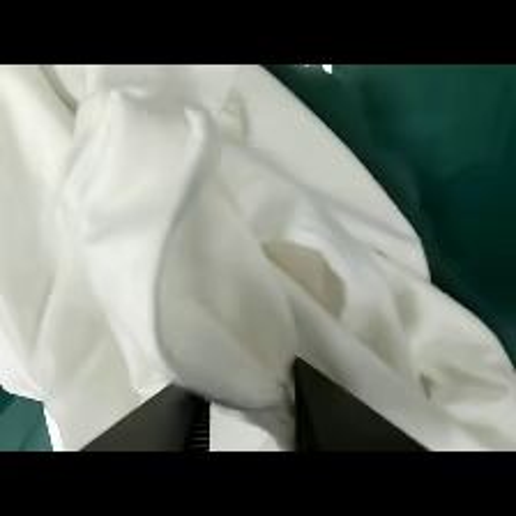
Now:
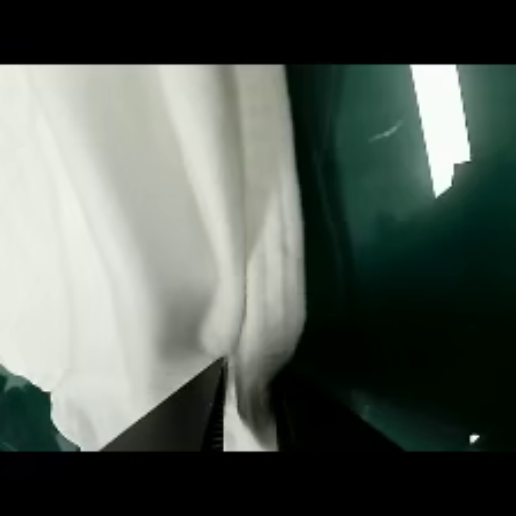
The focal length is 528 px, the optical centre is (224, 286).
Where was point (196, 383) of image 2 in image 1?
on the gripper
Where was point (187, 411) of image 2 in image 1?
on the gripper
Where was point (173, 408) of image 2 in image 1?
on the gripper
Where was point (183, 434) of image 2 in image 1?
on the gripper
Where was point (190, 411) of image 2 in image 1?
on the gripper
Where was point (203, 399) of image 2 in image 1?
on the gripper
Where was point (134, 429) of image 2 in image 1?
on the gripper
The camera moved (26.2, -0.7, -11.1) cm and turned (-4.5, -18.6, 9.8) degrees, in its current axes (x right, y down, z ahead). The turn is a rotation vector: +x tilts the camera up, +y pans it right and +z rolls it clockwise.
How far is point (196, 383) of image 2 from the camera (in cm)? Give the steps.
Same point in image 1: it moves with the camera, so can't triangulate
Depth: about 14.4 cm
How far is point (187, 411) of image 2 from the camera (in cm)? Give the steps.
Same point in image 1: it moves with the camera, so can't triangulate
Depth: about 12.6 cm
